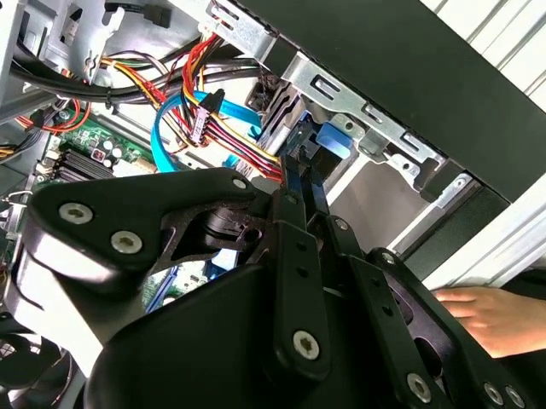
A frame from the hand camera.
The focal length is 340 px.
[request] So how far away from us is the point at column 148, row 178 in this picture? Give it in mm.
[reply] 92
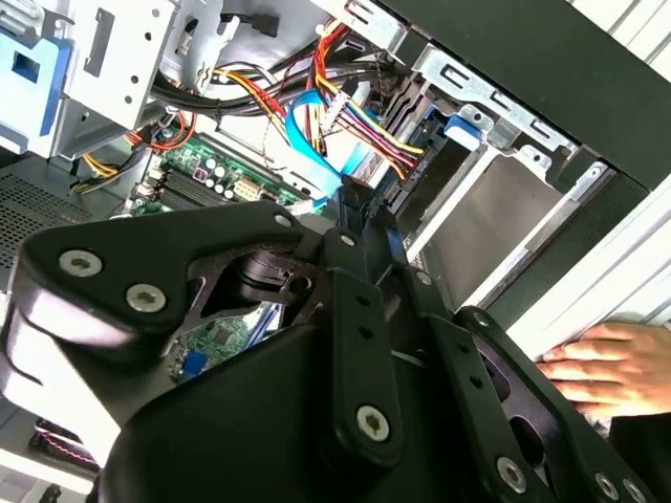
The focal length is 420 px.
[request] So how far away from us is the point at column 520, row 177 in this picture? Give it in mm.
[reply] 278
